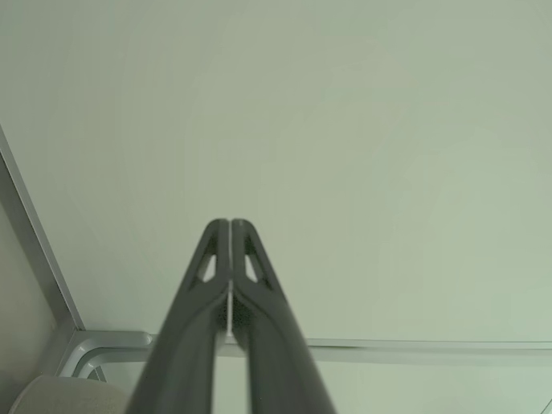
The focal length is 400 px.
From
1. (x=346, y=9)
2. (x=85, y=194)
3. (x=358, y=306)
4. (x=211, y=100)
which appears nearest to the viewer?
(x=346, y=9)

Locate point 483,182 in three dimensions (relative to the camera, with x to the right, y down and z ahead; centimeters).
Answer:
(31.4, -3.7, 64.0)

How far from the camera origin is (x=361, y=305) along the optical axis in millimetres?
814

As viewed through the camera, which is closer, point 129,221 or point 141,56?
point 141,56

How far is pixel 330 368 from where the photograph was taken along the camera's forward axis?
0.901 m

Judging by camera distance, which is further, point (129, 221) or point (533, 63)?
point (129, 221)

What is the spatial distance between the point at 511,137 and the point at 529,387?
2.106 feet

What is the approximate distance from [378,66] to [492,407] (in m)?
0.870

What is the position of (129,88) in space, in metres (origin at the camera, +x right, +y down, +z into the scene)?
(-0.217, -0.179, 0.559)

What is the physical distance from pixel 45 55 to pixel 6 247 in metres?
0.402

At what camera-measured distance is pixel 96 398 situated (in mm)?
627

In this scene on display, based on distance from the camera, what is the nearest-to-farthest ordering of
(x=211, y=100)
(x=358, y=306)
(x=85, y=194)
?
(x=211, y=100) < (x=85, y=194) < (x=358, y=306)

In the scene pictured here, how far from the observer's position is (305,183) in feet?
2.152

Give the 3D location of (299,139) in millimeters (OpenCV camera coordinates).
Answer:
(35, -105, 613)

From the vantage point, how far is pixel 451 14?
0.508 meters

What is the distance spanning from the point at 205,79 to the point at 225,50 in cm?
5.0

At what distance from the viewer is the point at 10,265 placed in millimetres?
709

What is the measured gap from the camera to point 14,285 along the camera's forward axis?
2.356 feet

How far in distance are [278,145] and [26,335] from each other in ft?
2.167

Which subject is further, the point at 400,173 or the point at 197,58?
the point at 400,173

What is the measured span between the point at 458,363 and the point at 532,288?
0.760ft

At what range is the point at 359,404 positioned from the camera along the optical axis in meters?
0.976

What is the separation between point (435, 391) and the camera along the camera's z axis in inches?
36.94
